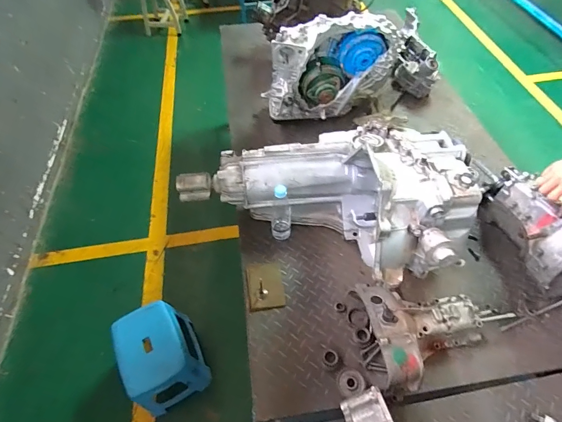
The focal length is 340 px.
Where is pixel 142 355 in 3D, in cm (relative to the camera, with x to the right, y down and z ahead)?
(-52.0, 54.4, 125.9)

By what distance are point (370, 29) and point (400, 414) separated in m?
1.155

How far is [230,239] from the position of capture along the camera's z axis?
1.903 meters

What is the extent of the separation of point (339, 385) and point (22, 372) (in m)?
1.401

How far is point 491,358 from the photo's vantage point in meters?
0.877

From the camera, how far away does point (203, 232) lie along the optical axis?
1.896 m

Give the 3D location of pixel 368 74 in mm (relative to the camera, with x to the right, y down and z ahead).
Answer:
(324, -504, 1241)

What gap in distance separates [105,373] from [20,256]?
740 millimetres

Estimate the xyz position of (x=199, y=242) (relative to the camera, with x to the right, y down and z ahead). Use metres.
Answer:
(-0.463, 0.181, 1.901)

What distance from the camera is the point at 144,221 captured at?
2042 millimetres

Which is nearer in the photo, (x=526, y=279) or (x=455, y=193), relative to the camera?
(x=455, y=193)

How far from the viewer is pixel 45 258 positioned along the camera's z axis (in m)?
1.773

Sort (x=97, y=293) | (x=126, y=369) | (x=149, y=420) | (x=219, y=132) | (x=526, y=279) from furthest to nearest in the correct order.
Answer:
(x=219, y=132) > (x=97, y=293) > (x=149, y=420) > (x=126, y=369) > (x=526, y=279)

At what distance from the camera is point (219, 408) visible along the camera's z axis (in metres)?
1.440

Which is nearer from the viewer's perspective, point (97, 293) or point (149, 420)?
point (149, 420)

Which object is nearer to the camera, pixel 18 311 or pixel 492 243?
pixel 492 243

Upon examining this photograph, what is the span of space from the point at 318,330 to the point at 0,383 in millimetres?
1451

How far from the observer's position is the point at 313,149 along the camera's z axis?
40.28 inches

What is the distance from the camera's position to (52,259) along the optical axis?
1.779 metres

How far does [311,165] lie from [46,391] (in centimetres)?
145.4

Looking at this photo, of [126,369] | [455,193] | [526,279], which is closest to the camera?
[455,193]

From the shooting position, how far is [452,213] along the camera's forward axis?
804 mm

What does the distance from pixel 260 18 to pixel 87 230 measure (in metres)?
1.458
